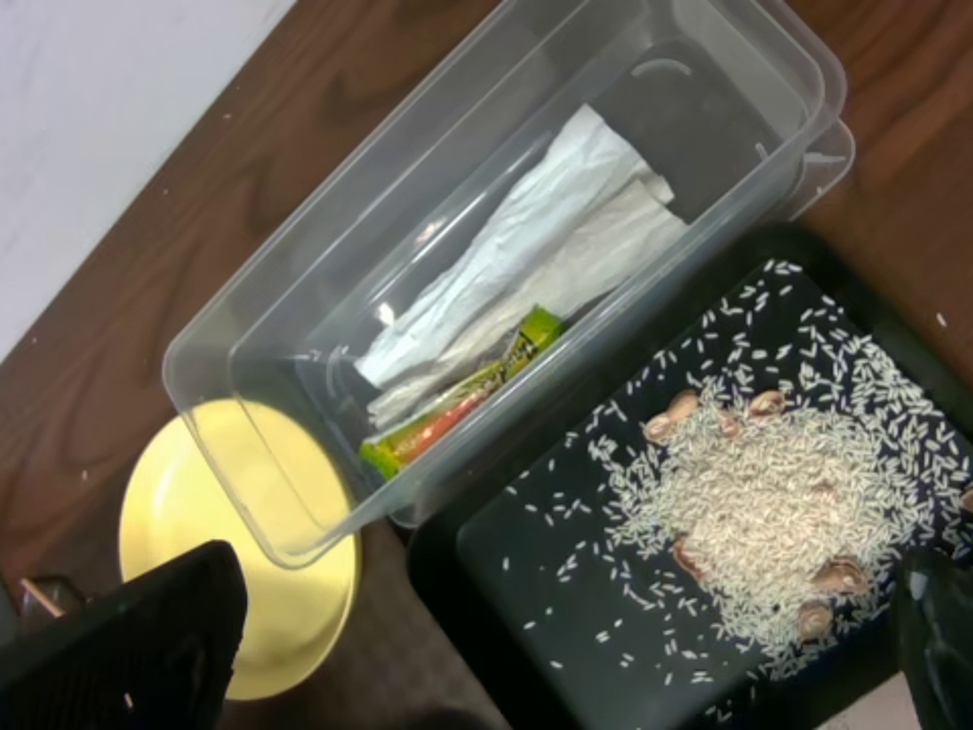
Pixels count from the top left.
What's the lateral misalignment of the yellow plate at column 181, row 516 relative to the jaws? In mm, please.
Close to 260mm to the left.

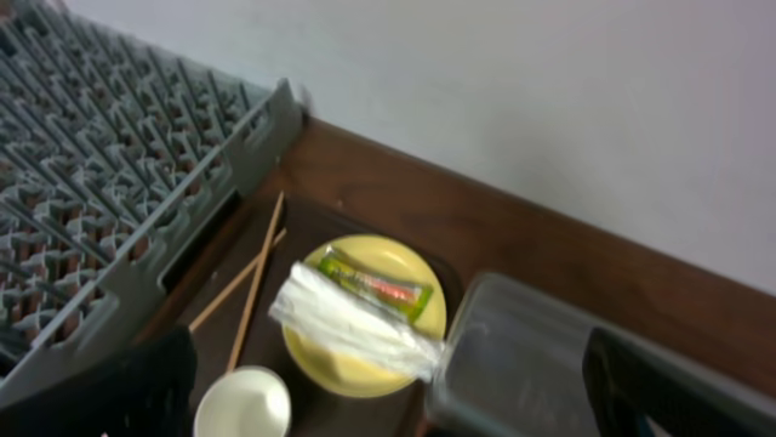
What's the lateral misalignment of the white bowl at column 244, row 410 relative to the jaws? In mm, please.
Close to 134mm to the left.

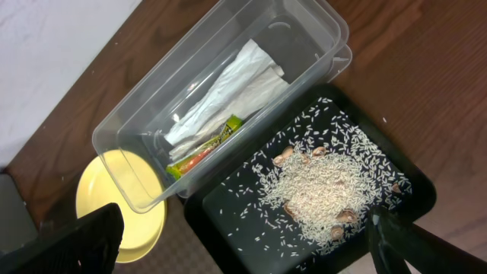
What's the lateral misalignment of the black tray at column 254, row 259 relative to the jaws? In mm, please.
Close to 18mm to the right.

